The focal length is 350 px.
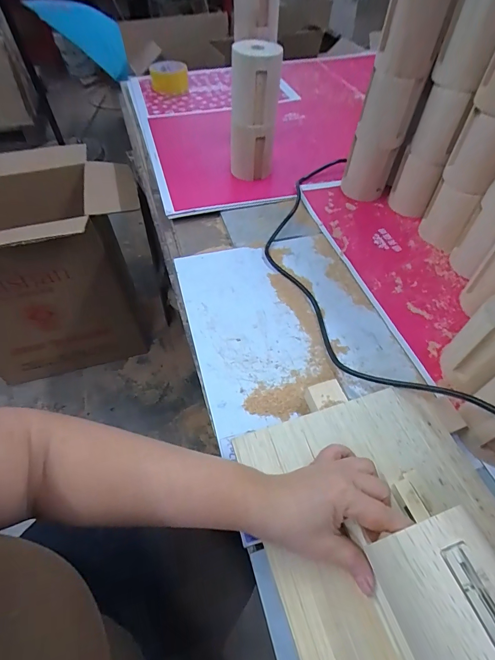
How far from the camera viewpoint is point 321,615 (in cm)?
26.5

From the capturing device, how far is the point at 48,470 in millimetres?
248

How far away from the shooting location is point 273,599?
0.298 m

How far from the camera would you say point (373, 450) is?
13.77 inches

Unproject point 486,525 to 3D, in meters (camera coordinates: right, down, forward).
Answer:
(0.208, 0.170, 0.307)

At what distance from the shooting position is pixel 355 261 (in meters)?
0.559

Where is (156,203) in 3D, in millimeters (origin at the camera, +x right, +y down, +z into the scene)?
(-176, -242, 674)

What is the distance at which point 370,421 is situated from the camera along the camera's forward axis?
364 millimetres

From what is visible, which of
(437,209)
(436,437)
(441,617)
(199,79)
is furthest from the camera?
(199,79)

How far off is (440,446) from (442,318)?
0.701 ft

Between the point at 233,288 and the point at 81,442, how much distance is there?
0.310 m

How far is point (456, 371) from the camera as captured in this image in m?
0.420

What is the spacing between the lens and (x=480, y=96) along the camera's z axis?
455mm

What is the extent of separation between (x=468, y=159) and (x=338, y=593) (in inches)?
21.77

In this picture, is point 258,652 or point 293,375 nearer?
point 293,375

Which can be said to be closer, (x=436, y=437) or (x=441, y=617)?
(x=441, y=617)

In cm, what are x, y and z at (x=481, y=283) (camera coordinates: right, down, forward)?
(31.4, -6.2, 47.1)

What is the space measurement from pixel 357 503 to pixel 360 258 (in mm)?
403

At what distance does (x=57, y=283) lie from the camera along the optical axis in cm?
91.3

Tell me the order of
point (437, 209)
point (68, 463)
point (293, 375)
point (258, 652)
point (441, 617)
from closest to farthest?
point (441, 617)
point (68, 463)
point (293, 375)
point (437, 209)
point (258, 652)

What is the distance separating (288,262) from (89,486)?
0.413m

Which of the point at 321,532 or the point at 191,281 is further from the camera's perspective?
the point at 191,281

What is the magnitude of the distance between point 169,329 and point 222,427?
3.215 ft
